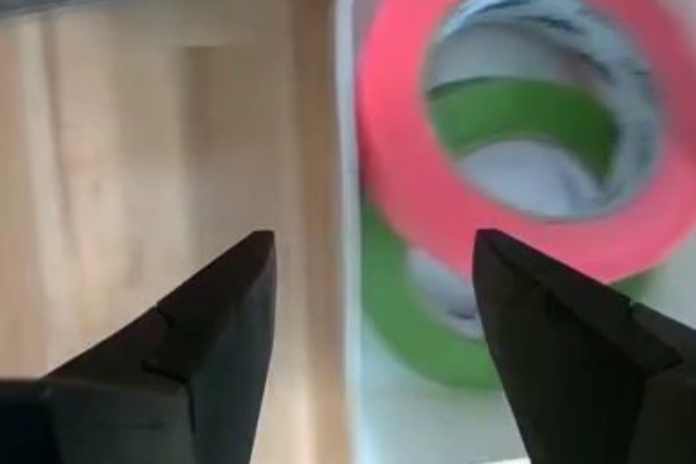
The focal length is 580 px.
Q: After img = np.fliplr(img), which side of the pink tape roll at (611, 242) is the green roll at (492, 109) on, right or left?
A: right
Q: Starting a slow upward pan at the bottom of the picture, which would a viewer see before the other: the green roll at (492, 109) or the pink tape roll at (611, 242)?
A: the pink tape roll
Q: After a quarter turn clockwise of the image, which of the green roll at (492, 109) or the pink tape roll at (611, 242) lies closer to the left edge?
A: the pink tape roll
Q: To push the pink tape roll at (611, 242) off the nearer of the photo's left and right edges, which side of it do I poke, left or right?
A: left
Q: For someone facing the lens head-on, which arm, right or left, could reach the green roll at (492, 109) without crossing their body?
A: left
